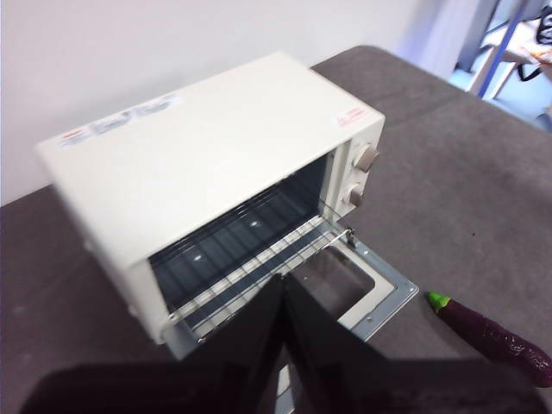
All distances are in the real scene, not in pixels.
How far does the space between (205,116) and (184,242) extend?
193 mm

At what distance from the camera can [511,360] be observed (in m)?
0.477

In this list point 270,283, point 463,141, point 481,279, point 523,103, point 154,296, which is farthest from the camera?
point 523,103

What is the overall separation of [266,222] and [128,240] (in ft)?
0.906

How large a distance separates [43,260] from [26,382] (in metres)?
0.180

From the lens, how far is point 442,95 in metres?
0.901

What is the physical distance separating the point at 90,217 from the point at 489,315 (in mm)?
520

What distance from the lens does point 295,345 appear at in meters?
0.098

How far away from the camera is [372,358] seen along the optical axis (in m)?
0.077

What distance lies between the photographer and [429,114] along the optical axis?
852 mm

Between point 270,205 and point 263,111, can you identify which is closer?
point 263,111

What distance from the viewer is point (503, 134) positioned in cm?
81.3

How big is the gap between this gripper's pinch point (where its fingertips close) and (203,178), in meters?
0.306

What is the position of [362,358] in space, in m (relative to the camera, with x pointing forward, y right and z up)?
(0.078, 0.016, -0.030)

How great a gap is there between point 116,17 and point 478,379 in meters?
0.685

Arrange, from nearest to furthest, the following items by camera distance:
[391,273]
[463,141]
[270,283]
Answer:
1. [270,283]
2. [391,273]
3. [463,141]

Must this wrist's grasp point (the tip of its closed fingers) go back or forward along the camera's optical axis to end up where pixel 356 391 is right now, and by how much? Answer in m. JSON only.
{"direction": "back", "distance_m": 0.071}

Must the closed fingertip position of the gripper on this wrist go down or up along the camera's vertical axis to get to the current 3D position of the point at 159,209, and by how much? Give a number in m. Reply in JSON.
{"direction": "up", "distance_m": 0.028}

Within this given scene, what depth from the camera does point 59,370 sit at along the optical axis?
48.1 cm

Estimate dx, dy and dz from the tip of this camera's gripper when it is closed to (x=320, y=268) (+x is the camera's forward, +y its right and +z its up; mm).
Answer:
(458, 55, -61)

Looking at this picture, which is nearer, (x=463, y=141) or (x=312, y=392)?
(x=312, y=392)

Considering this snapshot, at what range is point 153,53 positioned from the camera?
0.673 meters

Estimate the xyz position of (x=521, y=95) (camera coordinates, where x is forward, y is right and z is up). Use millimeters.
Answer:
(2231, 1354, 637)

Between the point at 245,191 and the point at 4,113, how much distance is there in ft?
1.377

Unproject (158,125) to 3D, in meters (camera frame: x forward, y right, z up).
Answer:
(0.467, -0.148, 0.098)

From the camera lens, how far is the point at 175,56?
2.316 feet

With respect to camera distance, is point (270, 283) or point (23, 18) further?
point (23, 18)
